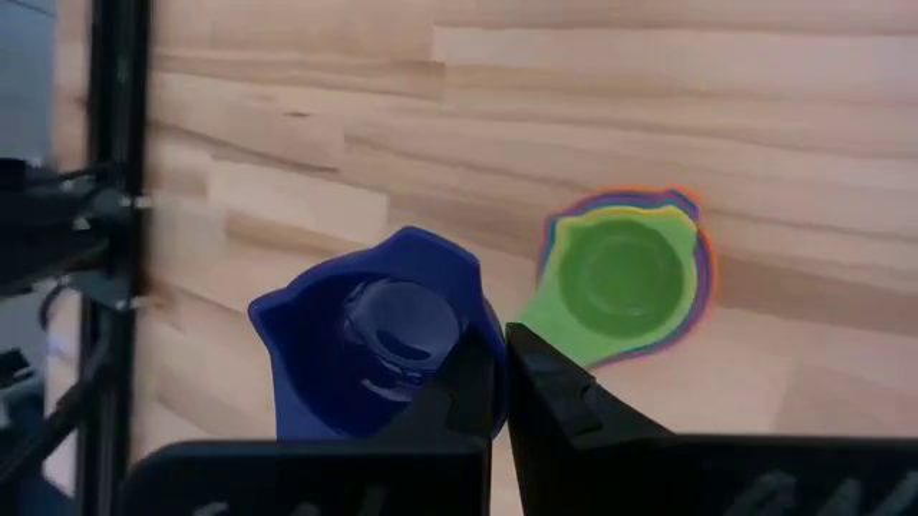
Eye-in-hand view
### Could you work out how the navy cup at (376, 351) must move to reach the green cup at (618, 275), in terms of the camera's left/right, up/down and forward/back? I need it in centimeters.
right by 9.7 centimeters, then up by 1.7 centimeters, then forward by 9.8 centimeters

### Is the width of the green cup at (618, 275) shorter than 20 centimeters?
yes

